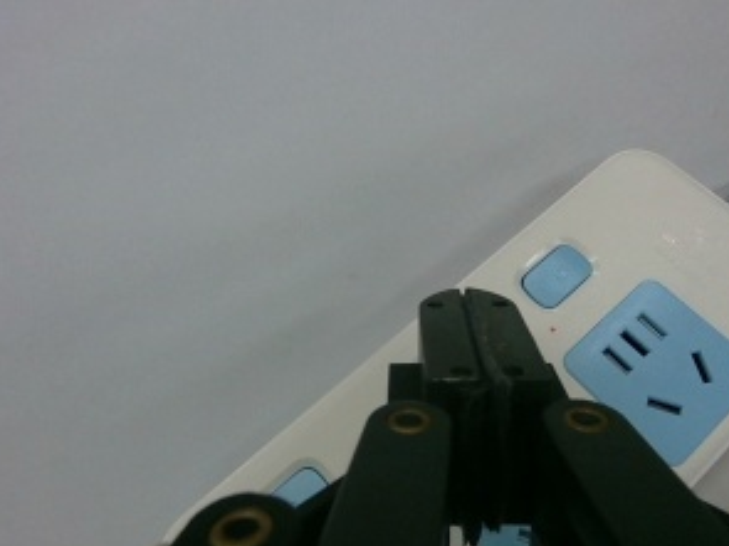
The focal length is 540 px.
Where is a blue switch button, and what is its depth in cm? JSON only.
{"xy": [559, 273], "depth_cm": 13.9}
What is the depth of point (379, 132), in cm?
19.8
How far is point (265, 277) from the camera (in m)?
0.175
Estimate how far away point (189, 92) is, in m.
0.209
